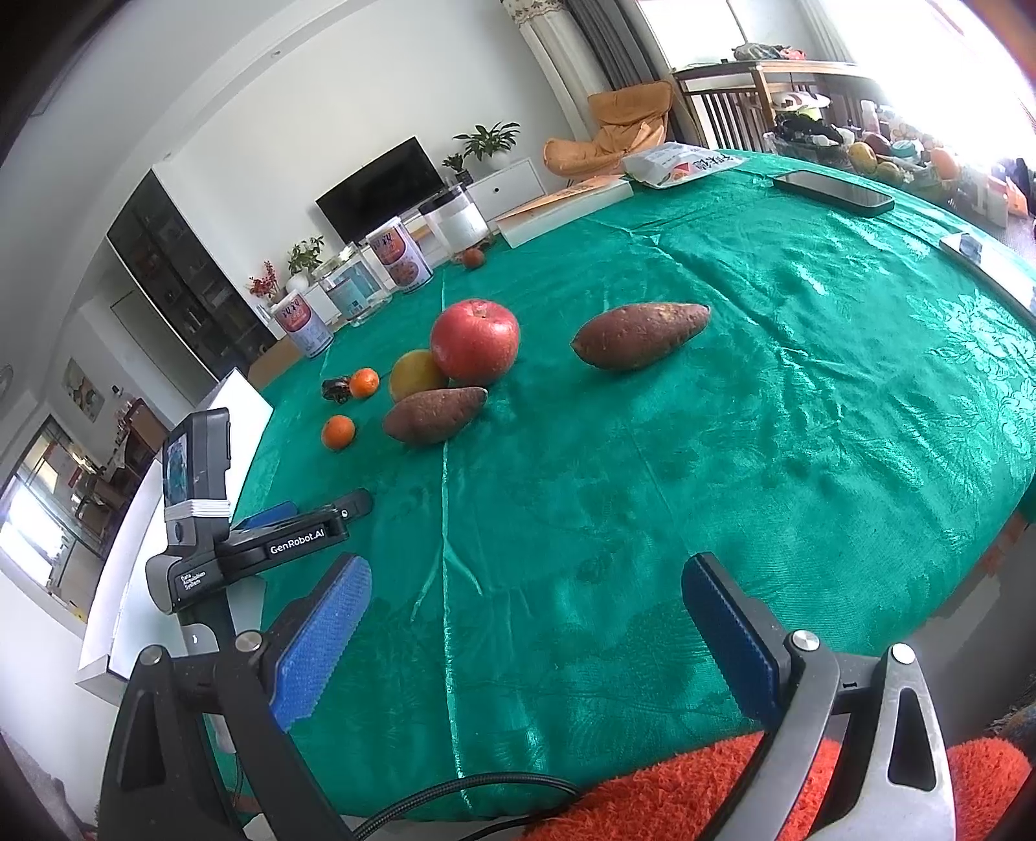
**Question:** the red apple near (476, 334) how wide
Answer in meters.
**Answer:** Best guess: 0.07 m.

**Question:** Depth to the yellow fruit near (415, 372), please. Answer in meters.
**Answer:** Looks like 0.30 m.

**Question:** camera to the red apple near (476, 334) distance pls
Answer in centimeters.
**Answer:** Around 27 cm.

